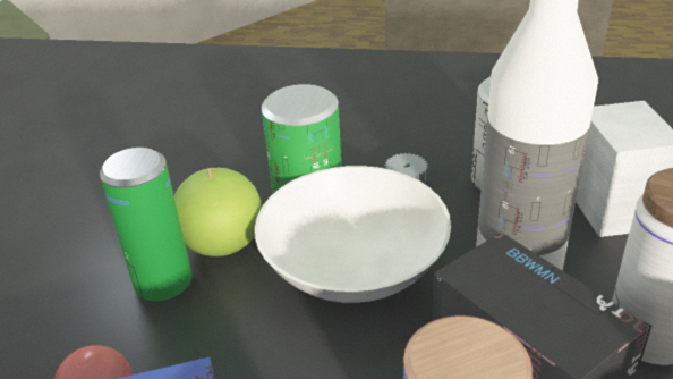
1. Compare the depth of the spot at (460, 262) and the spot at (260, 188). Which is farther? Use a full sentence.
Between the spot at (460, 262) and the spot at (260, 188), the more distant from the lens is the spot at (260, 188).
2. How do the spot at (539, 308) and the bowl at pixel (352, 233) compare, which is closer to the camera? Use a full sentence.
Of the spot at (539, 308) and the bowl at pixel (352, 233), the one in front from the camera's view is the spot at (539, 308).
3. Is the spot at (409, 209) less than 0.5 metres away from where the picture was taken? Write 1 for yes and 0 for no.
0
